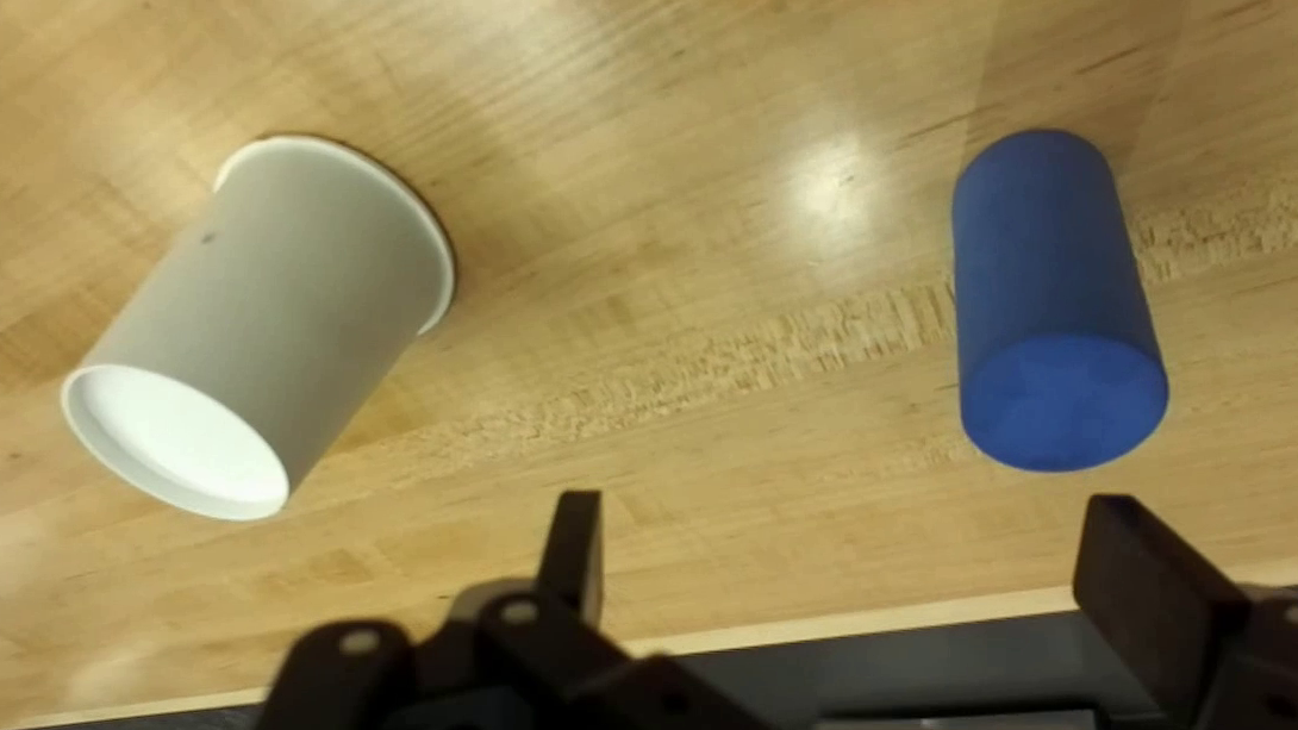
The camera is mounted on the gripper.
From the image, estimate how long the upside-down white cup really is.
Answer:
About 111mm
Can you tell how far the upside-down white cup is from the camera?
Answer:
About 218mm
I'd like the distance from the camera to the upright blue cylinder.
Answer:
About 166mm
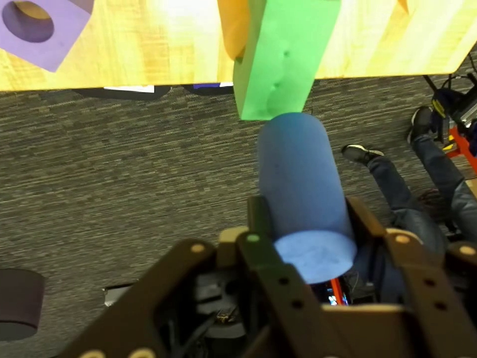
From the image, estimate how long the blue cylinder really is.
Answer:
About 86mm
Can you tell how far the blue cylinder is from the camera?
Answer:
About 157mm
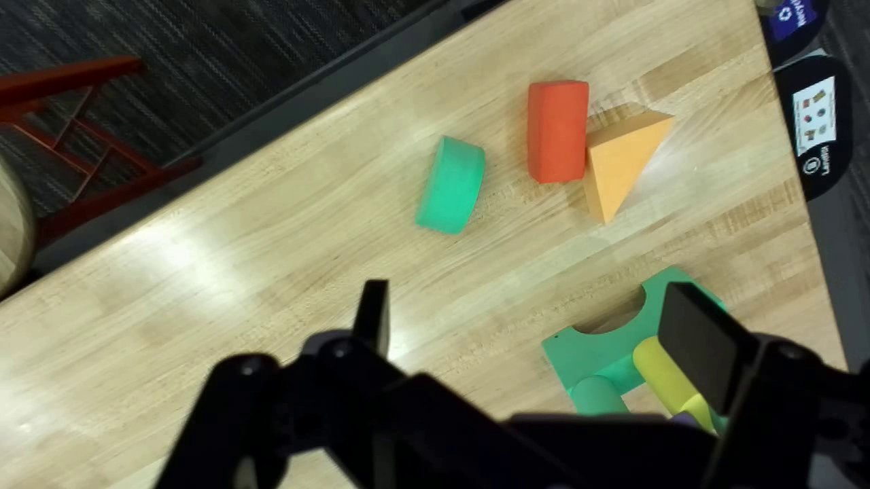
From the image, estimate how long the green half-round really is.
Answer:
About 77mm
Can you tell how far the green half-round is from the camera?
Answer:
About 394mm
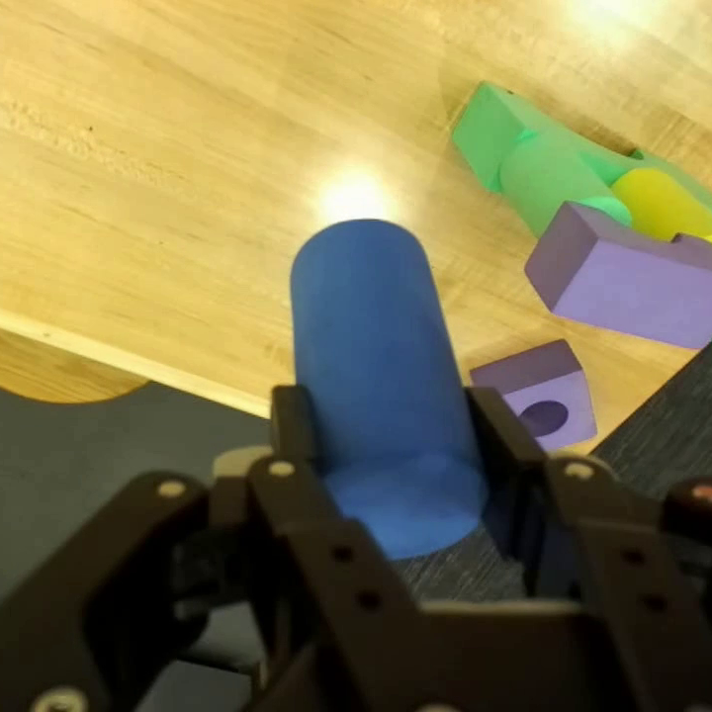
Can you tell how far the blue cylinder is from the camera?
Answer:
About 163mm
